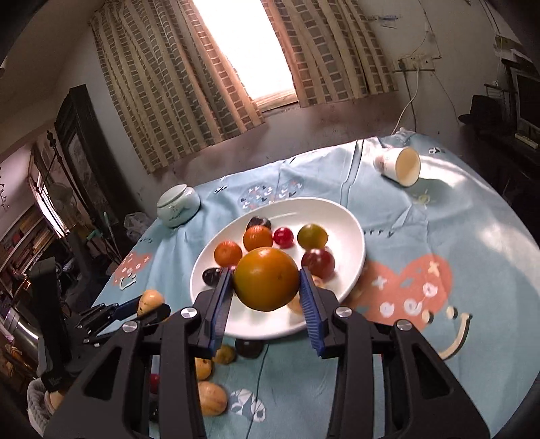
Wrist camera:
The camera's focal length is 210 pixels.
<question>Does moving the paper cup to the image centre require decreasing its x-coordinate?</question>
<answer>Yes.</answer>
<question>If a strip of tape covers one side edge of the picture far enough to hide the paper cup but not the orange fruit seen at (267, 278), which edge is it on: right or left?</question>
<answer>Right.</answer>
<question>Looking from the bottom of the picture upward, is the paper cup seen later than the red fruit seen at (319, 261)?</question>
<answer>Yes.</answer>
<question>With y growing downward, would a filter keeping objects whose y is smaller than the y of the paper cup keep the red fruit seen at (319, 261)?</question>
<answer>No.</answer>
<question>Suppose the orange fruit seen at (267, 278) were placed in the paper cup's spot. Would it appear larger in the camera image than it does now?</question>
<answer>No.</answer>
